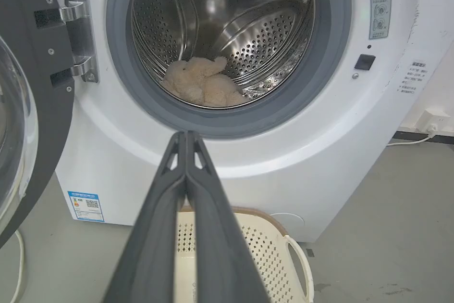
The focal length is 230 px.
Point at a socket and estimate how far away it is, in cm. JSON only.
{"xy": [434, 117], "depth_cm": 92.7}
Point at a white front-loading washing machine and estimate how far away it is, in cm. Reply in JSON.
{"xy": [55, 34], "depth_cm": 28.2}
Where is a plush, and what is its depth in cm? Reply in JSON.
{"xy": [194, 82], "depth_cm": 57.3}
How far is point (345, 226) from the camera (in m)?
0.654
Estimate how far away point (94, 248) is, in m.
0.560
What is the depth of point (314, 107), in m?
0.382
